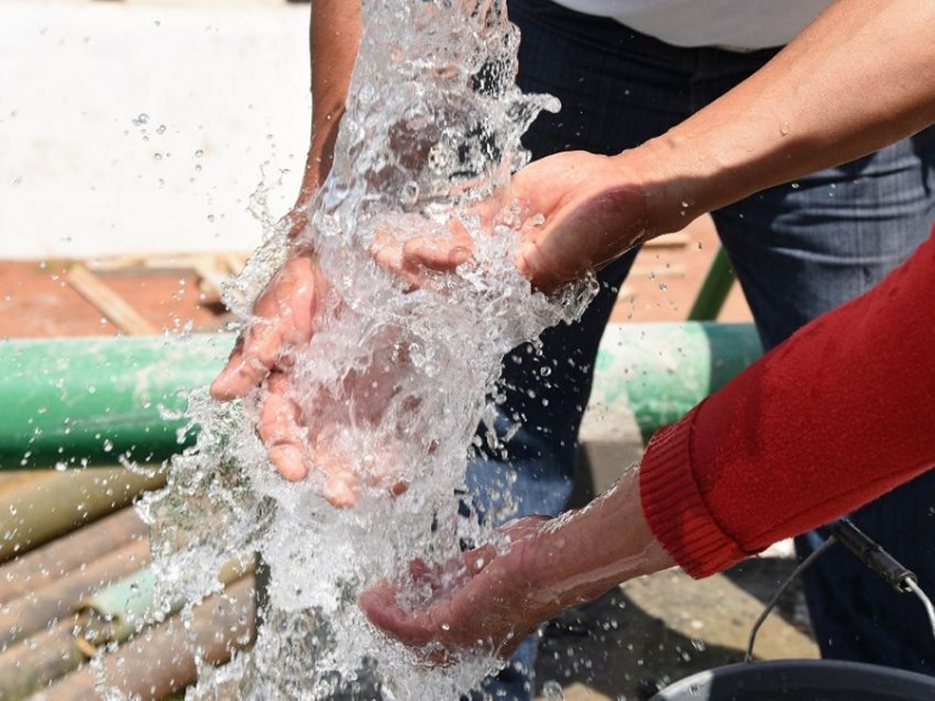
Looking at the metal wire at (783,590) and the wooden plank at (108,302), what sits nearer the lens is the metal wire.
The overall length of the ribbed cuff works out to 0.09 metres.
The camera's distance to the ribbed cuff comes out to 1.12 metres.
